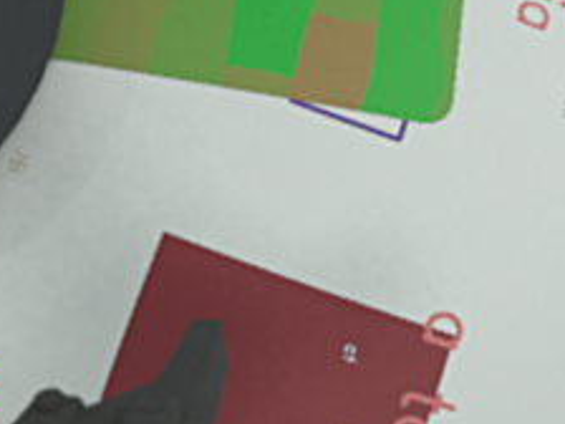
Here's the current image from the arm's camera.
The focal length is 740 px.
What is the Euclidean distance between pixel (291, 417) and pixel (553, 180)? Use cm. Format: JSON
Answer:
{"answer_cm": 16.7}
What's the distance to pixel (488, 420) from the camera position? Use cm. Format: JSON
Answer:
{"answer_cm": 31.3}
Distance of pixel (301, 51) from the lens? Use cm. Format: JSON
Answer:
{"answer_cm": 34.9}
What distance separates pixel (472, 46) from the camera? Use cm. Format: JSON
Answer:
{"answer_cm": 35.4}
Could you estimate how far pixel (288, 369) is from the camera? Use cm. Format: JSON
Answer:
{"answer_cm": 31.6}
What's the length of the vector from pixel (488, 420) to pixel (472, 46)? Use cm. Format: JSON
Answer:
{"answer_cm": 18.1}
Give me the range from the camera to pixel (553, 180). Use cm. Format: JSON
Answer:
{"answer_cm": 34.0}
